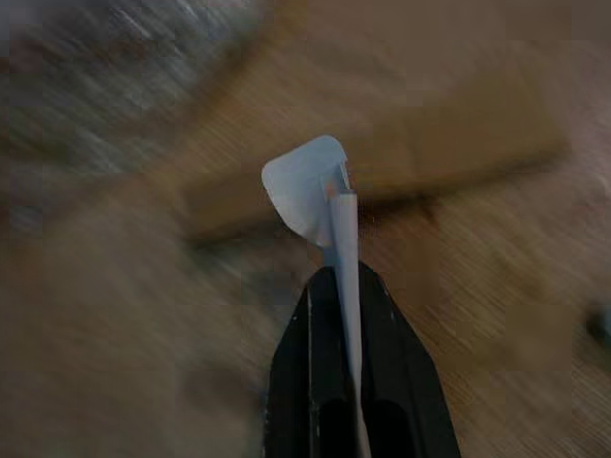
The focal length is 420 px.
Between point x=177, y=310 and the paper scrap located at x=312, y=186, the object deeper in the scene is point x=177, y=310.
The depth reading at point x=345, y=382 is 0.07 m.
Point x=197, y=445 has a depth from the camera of 0.14 m.
